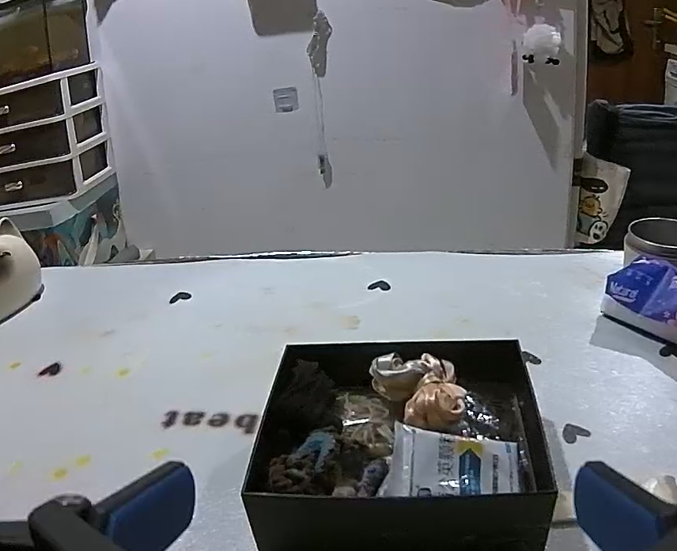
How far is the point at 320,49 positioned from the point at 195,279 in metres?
0.720

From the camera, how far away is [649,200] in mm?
1353

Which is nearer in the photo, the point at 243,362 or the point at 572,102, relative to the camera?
the point at 243,362

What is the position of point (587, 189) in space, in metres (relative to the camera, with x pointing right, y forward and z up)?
(0.621, 1.381, 0.225)

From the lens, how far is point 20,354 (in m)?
0.659

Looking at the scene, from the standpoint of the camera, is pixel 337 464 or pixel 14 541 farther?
pixel 337 464

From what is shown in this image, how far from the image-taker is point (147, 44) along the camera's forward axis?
1.309 metres

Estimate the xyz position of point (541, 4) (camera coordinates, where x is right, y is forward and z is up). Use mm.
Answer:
(432, 1146, 607)

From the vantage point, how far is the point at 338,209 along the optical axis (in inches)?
56.32

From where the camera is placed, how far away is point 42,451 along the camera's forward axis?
495 mm

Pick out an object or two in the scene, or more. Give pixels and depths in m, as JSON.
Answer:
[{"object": "metal tin", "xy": [666, 247], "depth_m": 0.621}, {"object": "blue tissue pack", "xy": [654, 290], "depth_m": 0.560}, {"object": "black open box", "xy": [401, 512], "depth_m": 0.336}]

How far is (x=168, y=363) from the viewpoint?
617 millimetres

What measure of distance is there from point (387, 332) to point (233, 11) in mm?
964

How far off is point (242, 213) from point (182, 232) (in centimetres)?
17.7

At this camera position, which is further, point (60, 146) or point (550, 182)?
point (550, 182)

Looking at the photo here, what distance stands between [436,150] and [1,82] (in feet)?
3.447

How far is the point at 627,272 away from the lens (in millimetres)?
593

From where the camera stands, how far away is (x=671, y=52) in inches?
106.08
